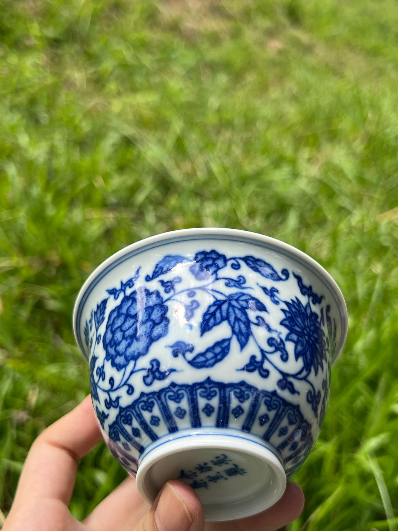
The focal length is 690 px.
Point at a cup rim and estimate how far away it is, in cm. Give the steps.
Pixel: (208, 233)
Endpoints: (87, 278), (322, 267)
Size in the image = √((322 - 87)² + (278 - 267)²) = 235 px
Physical size ≈ 7.2 cm
Depth = focal length · physical size / size in the image = 690 · 7.2 / 235 = 21.1 cm
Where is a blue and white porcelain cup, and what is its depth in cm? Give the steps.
Pixel: (211, 362)
Endpoints: (188, 230), (238, 517)
Size in the image = √((238 - 188)² + (517 - 230)²) = 291 px
Physical size ≈ 8.6 cm
Depth = focal length · physical size / size in the image = 690 · 8.6 / 291 = 20.4 cm
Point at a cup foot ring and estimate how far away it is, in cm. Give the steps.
Pixel: (216, 472)
Endpoints: (140, 460), (285, 483)
Size in the image = √((285 - 140)² + (483 - 460)²) = 147 px
Physical size ≈ 4.6 cm
Depth = focal length · physical size / size in the image = 690 · 4.6 / 147 = 21.6 cm
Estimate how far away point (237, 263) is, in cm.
20.8
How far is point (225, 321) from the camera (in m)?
0.199
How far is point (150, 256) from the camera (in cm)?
21.2
